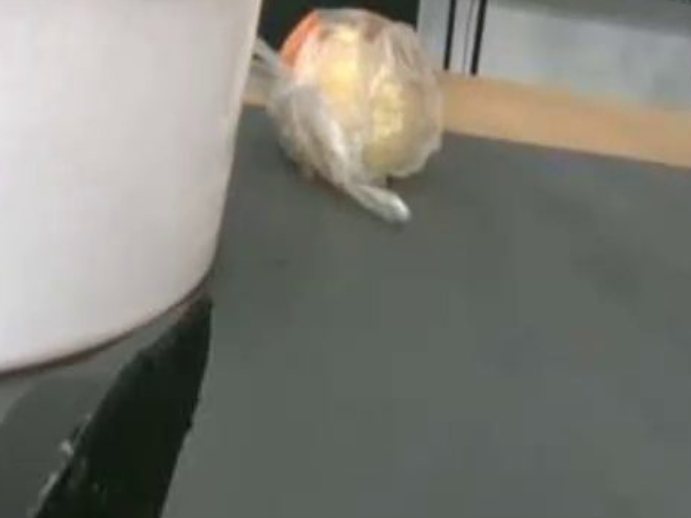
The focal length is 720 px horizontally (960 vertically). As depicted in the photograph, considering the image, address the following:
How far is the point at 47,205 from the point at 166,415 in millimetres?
100

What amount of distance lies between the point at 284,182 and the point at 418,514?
214mm

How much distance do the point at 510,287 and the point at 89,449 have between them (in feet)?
0.798

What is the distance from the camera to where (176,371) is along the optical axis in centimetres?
11.5

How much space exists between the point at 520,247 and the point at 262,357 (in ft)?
0.535

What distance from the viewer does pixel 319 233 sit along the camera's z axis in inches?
12.97

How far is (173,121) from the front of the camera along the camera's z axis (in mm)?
216

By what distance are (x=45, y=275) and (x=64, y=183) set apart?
20mm

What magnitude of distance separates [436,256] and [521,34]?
9.730 feet

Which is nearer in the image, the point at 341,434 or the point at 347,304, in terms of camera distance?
the point at 341,434

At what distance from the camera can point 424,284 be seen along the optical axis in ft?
0.986

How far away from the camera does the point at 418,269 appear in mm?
314

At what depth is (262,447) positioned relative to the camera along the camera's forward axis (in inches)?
7.89

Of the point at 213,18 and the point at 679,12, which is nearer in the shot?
the point at 213,18

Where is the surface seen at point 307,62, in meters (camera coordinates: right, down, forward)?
(-0.018, -0.074, 0.377)

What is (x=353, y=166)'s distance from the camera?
1.172 feet

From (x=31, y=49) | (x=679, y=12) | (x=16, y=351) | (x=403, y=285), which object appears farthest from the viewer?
(x=679, y=12)

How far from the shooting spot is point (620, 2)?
10.242 ft

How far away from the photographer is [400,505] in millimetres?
187

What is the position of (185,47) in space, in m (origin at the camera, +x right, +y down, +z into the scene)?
(-0.044, -0.044, 0.211)

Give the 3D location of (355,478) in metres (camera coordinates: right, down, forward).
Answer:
(0.003, 0.045, 0.194)

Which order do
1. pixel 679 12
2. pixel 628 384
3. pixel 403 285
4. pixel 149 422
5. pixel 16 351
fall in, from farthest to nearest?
pixel 679 12 > pixel 403 285 > pixel 628 384 > pixel 16 351 > pixel 149 422

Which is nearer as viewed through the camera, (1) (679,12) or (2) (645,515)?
(2) (645,515)
